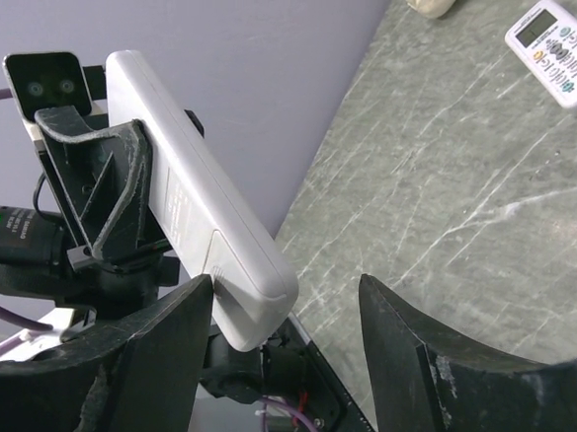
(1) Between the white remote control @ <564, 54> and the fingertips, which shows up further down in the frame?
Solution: In the frame, the fingertips appear further down.
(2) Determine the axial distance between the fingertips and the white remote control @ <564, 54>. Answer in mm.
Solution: About 254 mm along the axis.
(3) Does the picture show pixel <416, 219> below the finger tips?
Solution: No.
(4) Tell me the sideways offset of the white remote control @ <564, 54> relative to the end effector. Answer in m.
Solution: From here, 0.234 m to the right.
